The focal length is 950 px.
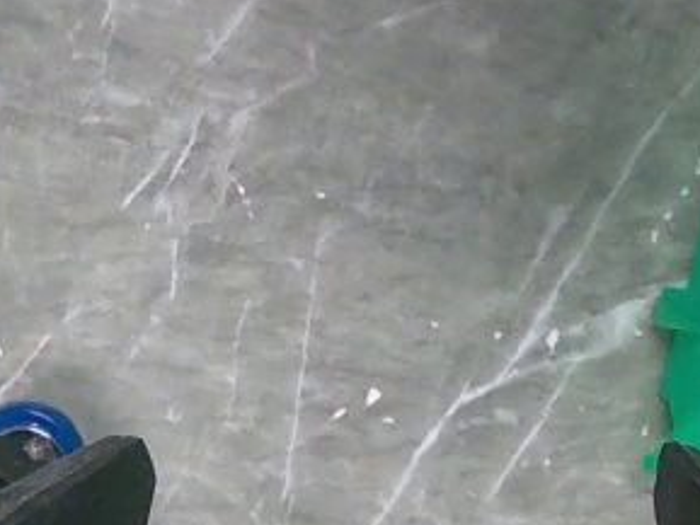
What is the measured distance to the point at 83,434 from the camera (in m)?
0.33

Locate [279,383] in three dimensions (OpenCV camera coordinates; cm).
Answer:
(-2.4, 4.2, 33.0)

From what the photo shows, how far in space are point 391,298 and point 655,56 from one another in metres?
0.13

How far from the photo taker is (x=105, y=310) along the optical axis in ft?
1.07

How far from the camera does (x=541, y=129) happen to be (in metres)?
0.34

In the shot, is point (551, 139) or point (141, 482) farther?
point (551, 139)

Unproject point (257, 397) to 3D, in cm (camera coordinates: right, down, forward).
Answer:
(-3.1, 4.7, 32.9)

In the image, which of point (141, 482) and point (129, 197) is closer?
point (141, 482)

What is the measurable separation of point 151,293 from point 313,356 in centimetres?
5.9

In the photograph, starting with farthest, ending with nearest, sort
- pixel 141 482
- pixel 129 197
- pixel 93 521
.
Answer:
pixel 129 197, pixel 141 482, pixel 93 521

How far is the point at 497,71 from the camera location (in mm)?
334

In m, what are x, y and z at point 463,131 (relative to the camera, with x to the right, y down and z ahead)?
(0.040, -0.045, 0.334)

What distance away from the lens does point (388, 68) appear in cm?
33.3

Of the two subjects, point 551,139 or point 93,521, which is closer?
point 93,521

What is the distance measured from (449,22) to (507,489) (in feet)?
0.54

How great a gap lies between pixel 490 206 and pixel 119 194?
4.96 inches

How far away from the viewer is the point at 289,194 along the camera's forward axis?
33.1 cm

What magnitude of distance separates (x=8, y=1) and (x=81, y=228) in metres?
0.08

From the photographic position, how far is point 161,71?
329 mm

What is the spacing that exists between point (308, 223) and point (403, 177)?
3.6 cm

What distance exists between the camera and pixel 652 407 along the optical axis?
0.34m

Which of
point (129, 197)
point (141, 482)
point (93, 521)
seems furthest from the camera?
point (129, 197)

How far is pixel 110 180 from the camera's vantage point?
32.8 cm
